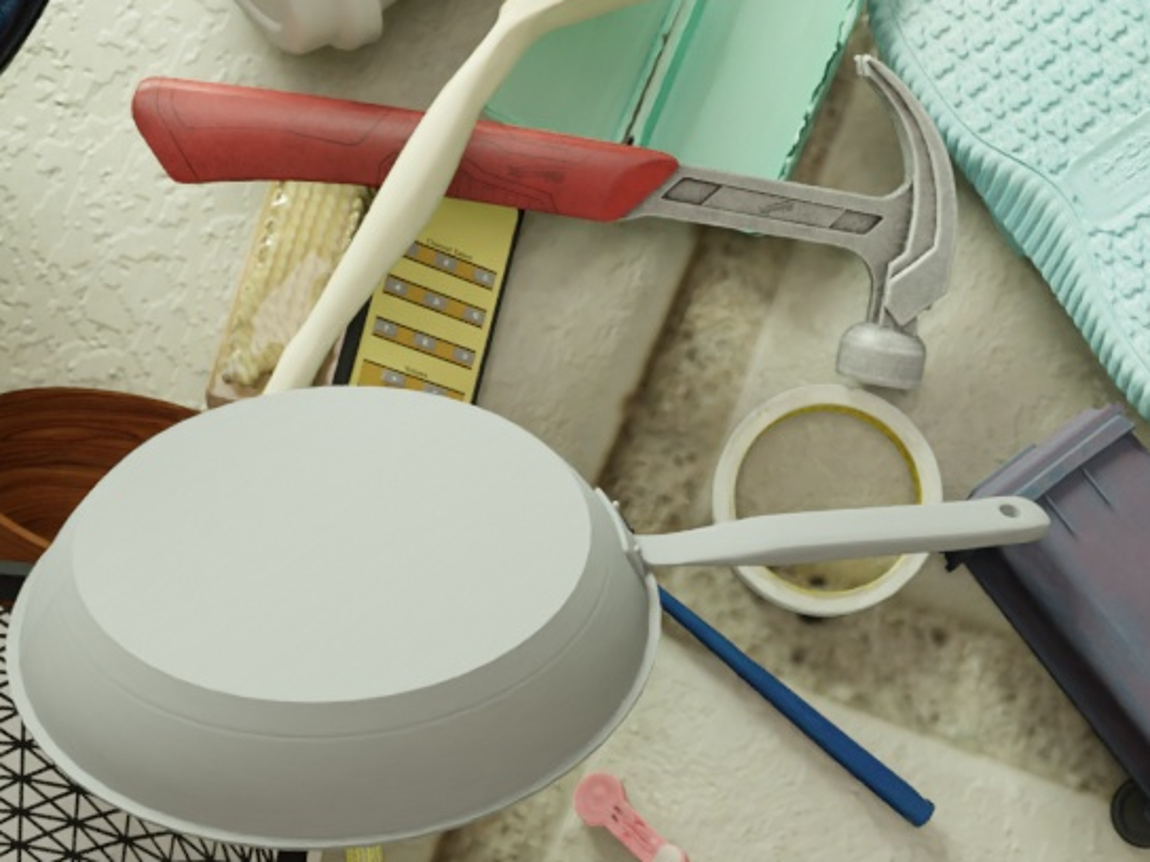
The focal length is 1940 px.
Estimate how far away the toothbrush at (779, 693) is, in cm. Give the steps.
Edges: (658, 592), (929, 821)
Physical size parallel to the image plane ≈ 14.3 cm
Size in pixels = √((929 - 658)² + (821 - 592)²) = 355 px
Depth = focal length × physical size / size in pixels = 1940 × 14.3 / 355 = 78.1 cm
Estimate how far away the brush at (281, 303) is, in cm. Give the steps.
Edges: (320, 183), (249, 396)
Physical size parallel to the image plane ≈ 8.9 cm
Size in pixels = √((320 - 249)² + (396 - 183)²) = 225 px
Depth = focal length × physical size / size in pixels = 1940 × 8.9 / 225 = 76.7 cm
